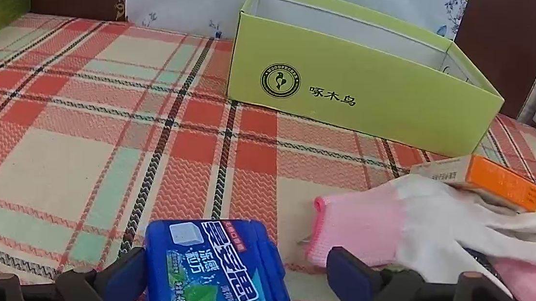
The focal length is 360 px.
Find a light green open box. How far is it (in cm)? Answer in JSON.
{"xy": [360, 89], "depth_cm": 31.6}
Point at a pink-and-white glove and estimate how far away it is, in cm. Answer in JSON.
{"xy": [438, 224], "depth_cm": 17.4}
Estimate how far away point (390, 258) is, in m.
0.173
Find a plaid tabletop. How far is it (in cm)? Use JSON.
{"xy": [50, 136], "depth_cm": 26.0}
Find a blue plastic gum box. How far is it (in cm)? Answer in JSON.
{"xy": [217, 284], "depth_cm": 13.9}
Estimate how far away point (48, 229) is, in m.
0.197
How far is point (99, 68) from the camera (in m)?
0.351
